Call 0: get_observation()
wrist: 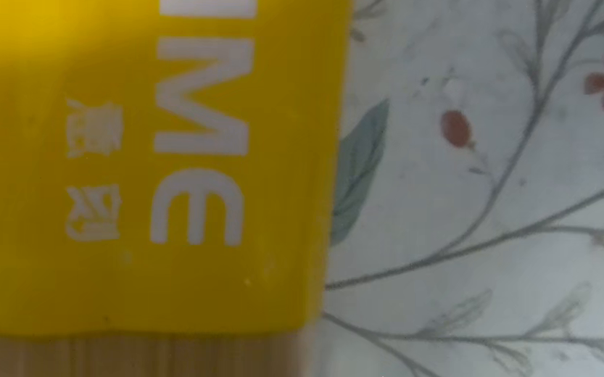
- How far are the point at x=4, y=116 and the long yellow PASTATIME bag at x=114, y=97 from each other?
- Around 1.8 cm, point to point.
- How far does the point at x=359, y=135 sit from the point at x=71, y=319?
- It comes to 7.1 cm.
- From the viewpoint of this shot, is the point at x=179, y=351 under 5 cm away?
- No
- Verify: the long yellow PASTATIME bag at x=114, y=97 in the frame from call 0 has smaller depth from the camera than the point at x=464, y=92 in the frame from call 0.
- Yes
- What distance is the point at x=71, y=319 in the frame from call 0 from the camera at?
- Roughly 7.4 cm from the viewpoint.
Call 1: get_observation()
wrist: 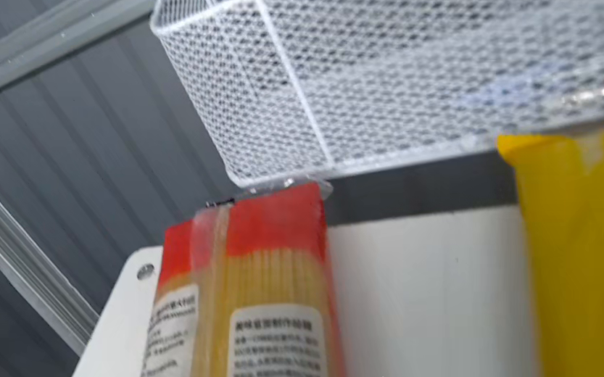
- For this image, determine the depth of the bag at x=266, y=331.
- It's 18.6 cm away.
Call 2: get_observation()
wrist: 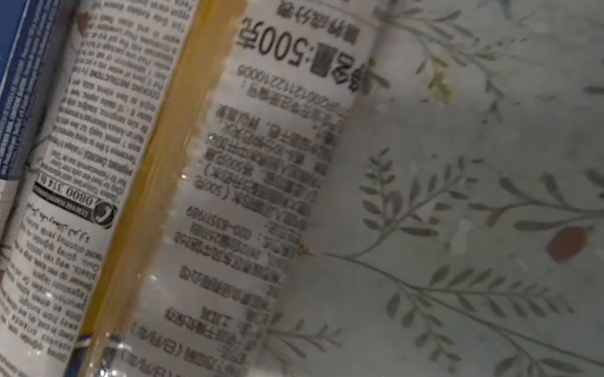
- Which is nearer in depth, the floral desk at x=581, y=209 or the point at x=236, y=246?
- The closer one is the point at x=236, y=246.
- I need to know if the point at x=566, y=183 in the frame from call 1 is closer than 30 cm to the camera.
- Yes
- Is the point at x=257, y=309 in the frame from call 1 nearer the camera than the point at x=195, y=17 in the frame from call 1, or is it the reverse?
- The point at x=257, y=309 in the frame from call 1 is closer.
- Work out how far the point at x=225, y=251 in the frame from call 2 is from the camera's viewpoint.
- About 13.4 cm.
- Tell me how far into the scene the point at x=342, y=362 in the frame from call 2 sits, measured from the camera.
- I'd estimate 16.1 cm.
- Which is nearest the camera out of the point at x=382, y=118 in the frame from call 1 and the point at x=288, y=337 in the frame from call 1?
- I'd say the point at x=288, y=337 in the frame from call 1.
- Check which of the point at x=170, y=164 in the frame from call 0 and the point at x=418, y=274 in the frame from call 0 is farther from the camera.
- It would be the point at x=418, y=274 in the frame from call 0.
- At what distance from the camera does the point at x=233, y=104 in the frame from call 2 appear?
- Maybe 13.5 cm.
